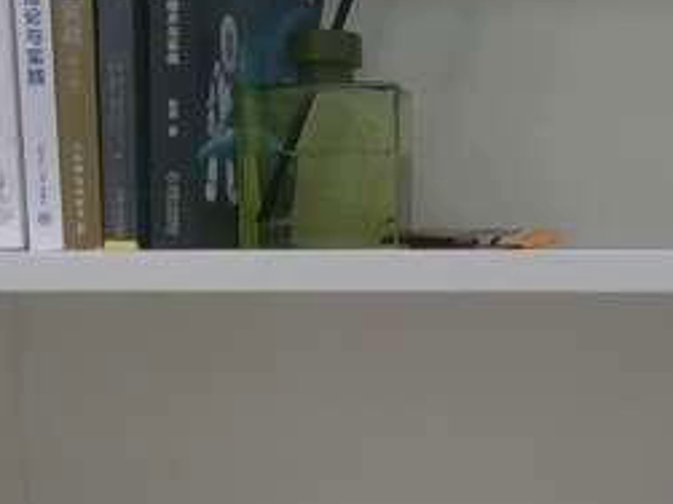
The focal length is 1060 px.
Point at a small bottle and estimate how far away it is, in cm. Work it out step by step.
Location: (325, 140)
Opposite edges: (239, 139), (408, 139)
Size in the image = 408 − 239 = 169 px
Actual size ≈ 9.2 cm
Distance from the camera = focal length × actual size ÷ size in the image = 1060 × 9.2 ÷ 169 = 57.7 cm
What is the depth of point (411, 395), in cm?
72.2
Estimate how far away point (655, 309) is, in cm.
70.5
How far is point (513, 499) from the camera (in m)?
0.73
